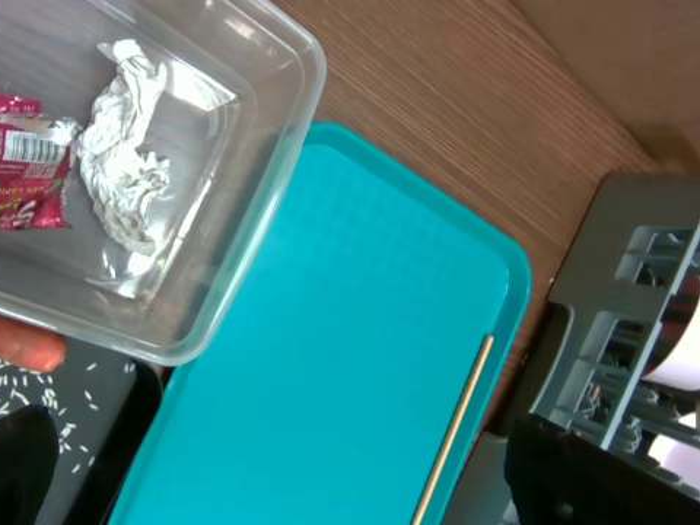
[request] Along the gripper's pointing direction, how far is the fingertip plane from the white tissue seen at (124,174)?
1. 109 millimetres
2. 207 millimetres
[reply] 2.
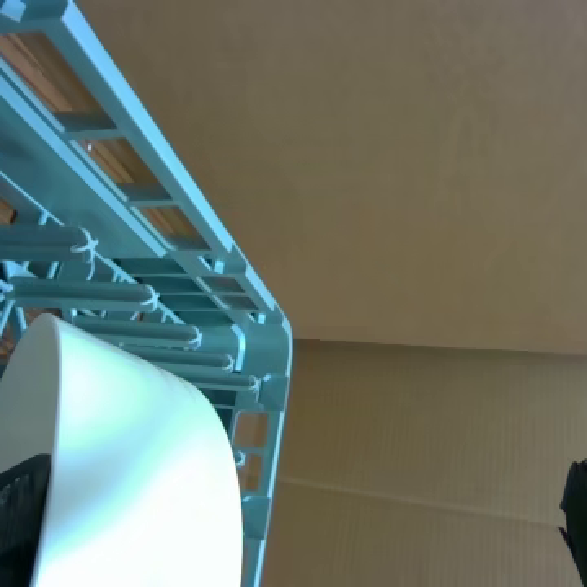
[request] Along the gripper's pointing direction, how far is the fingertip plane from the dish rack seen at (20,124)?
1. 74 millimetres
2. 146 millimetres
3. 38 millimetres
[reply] 2.
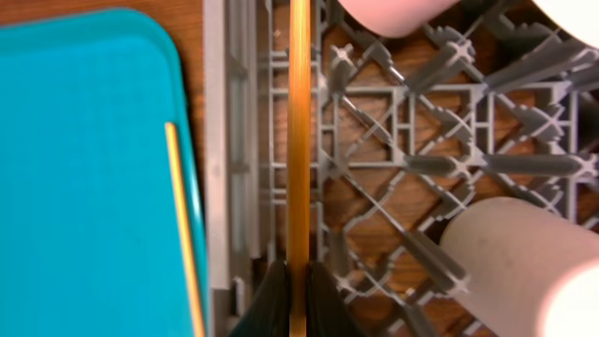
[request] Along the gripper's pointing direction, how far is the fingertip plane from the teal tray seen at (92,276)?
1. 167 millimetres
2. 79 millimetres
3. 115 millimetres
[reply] 3.
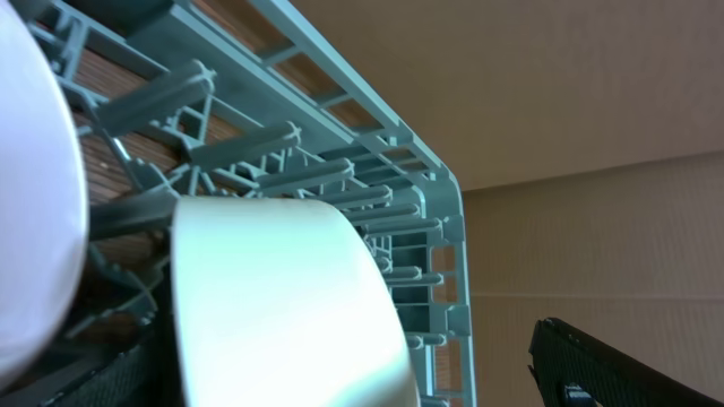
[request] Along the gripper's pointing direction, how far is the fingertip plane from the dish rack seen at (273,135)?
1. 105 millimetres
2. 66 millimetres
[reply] 1.
